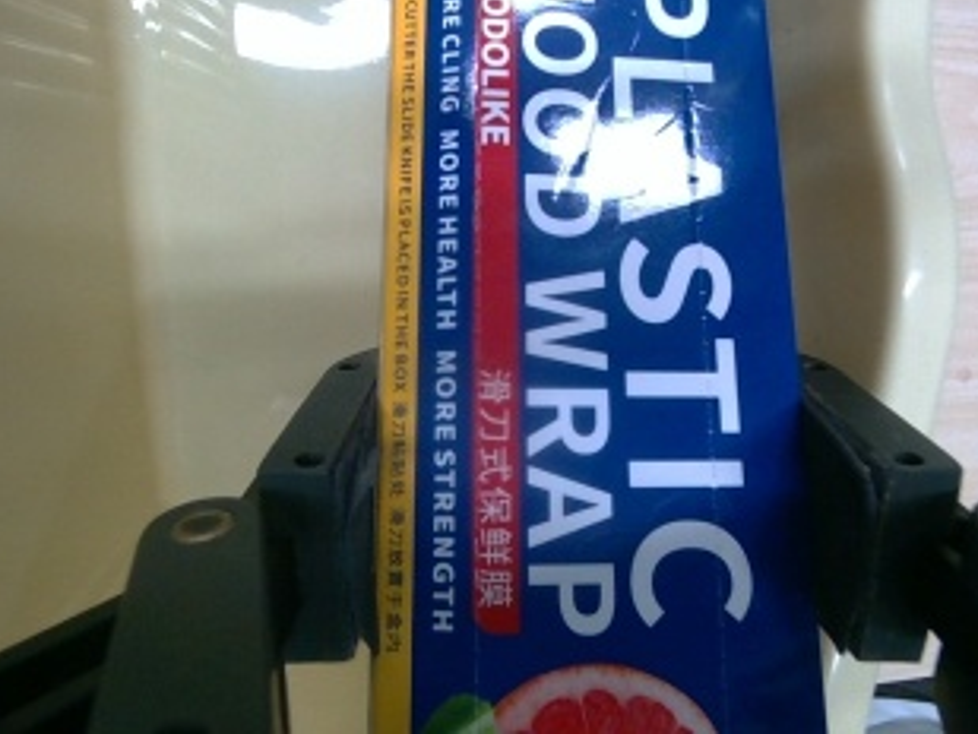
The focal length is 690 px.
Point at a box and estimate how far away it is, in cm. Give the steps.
Position in the image: (593, 523)
Edges: (384, 354), (796, 354)
Span in pixels = 796 - 384 = 412 px
Physical span: about 5.1 cm
Distance from the camera = focal length * physical span / span in pixels = 690 * 5.1 / 412 = 8.5 cm
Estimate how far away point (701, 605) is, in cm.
8.1
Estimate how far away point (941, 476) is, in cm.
7.1
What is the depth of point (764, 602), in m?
0.08
